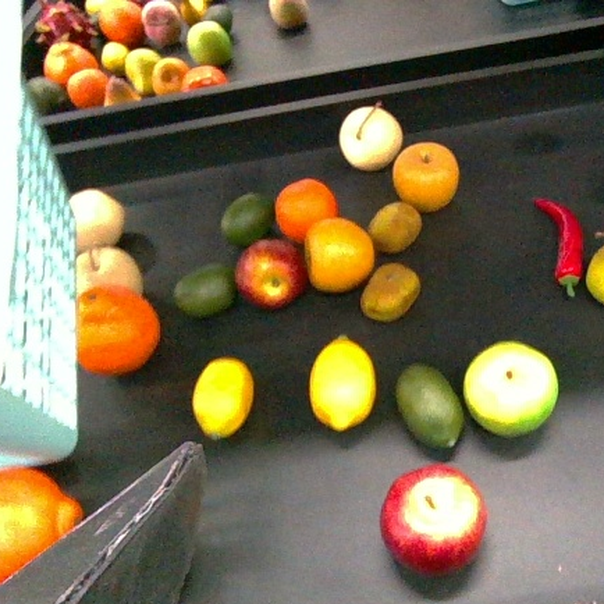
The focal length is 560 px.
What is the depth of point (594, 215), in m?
0.716
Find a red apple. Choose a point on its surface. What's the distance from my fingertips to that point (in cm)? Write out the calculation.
Where the fingertips would meet: pixel (425, 465), depth ~ 10.0 cm
Red apple: pixel (434, 518), depth ~ 41.6 cm
Ahead = object depth - fingertip depth = 41.6 - 10.0 = 31.6 cm
Right of the fingertips ~ 3.2 cm
Down from the fingertips ~ 11.1 cm
Distance = sqrt(ahead**2 + right**2 + down**2) = sqrt(31.6**2 + 3.2**2 + 11.1**2) = 33.6 cm
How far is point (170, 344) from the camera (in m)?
0.656
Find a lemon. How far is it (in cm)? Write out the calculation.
Pixel: (341, 383)
Edge pixels: (309, 384), (376, 384)
Size in pixels = 376 - 309 = 67 px
Physical size ~ 6.4 cm
Distance = focal length * physical size / size in pixels = 560 * 6.4 / 67 = 53.5 cm
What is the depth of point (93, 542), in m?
0.072
